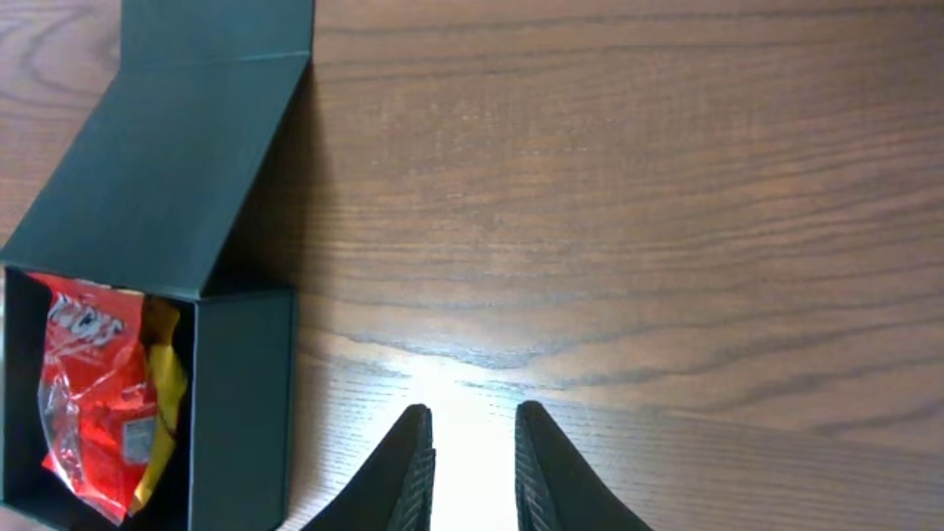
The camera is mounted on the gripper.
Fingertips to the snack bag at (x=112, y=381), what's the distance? 32.4 centimetres
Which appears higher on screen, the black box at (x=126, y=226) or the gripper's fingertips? the black box at (x=126, y=226)
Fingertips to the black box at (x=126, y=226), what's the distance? 31.8 centimetres
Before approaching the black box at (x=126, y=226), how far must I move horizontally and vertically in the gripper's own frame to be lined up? left: 22.6 centimetres, then down: 3.7 centimetres
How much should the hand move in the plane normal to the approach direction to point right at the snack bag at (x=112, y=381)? left: 23.6 centimetres, then down: 13.1 centimetres
